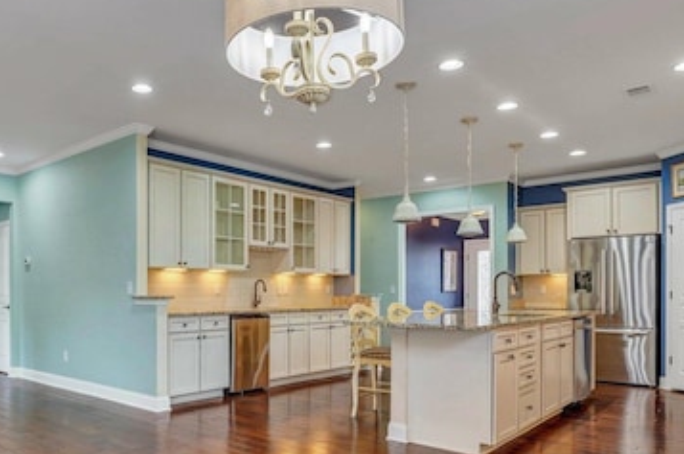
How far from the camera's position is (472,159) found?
276 inches

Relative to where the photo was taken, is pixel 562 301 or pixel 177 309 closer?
pixel 177 309

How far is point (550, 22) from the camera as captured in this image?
3.56 meters

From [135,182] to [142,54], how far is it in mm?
1813

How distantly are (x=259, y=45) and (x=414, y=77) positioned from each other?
2.08m

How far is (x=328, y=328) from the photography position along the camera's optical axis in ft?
23.0

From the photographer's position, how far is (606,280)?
7285 mm

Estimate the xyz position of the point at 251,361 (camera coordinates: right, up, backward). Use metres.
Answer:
(-0.98, -1.45, -5.80)

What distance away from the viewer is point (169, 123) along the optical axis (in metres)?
5.03

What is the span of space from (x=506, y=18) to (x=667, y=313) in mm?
4758

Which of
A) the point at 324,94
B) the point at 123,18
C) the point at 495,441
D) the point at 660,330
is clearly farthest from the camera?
the point at 660,330

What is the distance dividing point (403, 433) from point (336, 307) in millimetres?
3607

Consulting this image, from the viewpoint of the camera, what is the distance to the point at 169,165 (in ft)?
18.3

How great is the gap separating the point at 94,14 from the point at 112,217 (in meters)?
2.68

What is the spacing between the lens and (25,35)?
315 cm

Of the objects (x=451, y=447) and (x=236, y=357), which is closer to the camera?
(x=451, y=447)

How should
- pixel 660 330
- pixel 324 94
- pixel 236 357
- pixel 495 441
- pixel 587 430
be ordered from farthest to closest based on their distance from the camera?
pixel 660 330 → pixel 236 357 → pixel 587 430 → pixel 495 441 → pixel 324 94

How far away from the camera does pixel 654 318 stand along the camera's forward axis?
6973 mm

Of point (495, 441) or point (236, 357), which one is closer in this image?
point (495, 441)

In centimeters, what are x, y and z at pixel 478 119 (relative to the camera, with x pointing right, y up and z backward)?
(115, 92, -539)

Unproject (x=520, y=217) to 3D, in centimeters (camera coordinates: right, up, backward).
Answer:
(236, 8, -831)

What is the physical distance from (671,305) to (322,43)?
581cm

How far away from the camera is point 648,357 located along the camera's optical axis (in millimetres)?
6918
